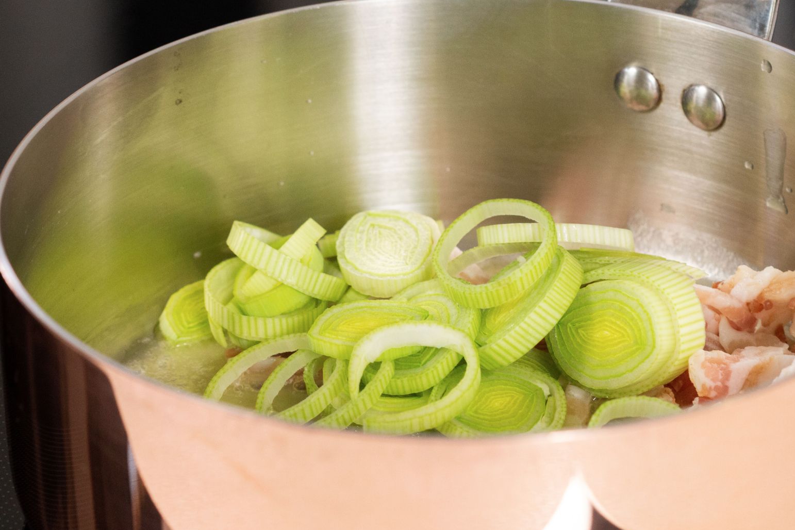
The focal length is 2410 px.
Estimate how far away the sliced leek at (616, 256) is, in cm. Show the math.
Edges: (579, 262), (704, 271)
Actual size ≈ 3.1 cm
Size in pixels = sqrt((704 - 579)^2 + (271 - 262)^2) = 125 px
Depth = focal length * actual size / size in pixels = 2410 * 3.1 / 125 = 59.8 cm
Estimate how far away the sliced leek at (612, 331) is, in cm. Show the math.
Edges: (546, 338), (677, 338)
Actual size ≈ 3.2 cm
Size in pixels = 677 - 546 = 131 px
Depth = focal length * actual size / size in pixels = 2410 * 3.2 / 131 = 58.9 cm
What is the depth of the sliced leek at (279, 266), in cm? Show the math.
Edges: (228, 236), (341, 296)
Actual size ≈ 3.2 cm
Size in pixels = sqrt((341 - 228)^2 + (296 - 236)^2) = 128 px
Depth = focal length * actual size / size in pixels = 2410 * 3.2 / 128 = 60.2 cm
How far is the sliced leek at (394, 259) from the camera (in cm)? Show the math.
Edges: (336, 240), (437, 240)
Actual size ≈ 2.6 cm
Size in pixels = 437 - 336 = 101 px
Depth = focal length * actual size / size in pixels = 2410 * 2.6 / 101 = 62.0 cm
